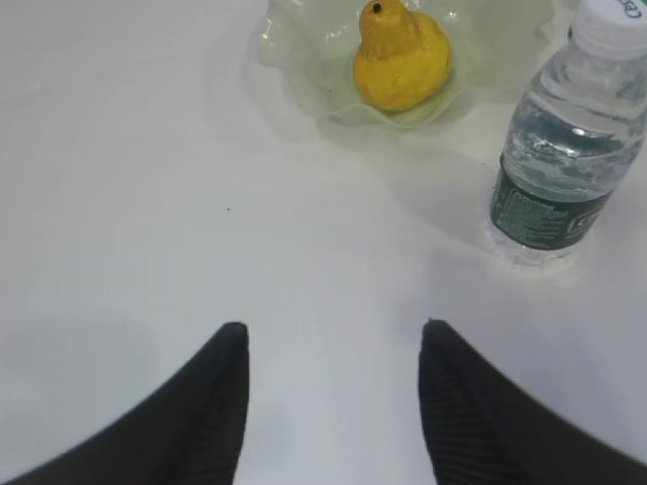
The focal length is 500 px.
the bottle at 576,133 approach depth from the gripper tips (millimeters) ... 122
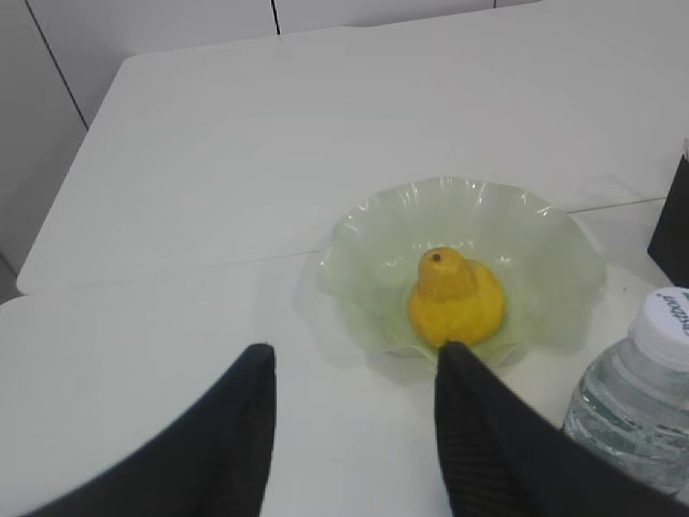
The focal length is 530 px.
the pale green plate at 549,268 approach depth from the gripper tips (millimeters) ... 303
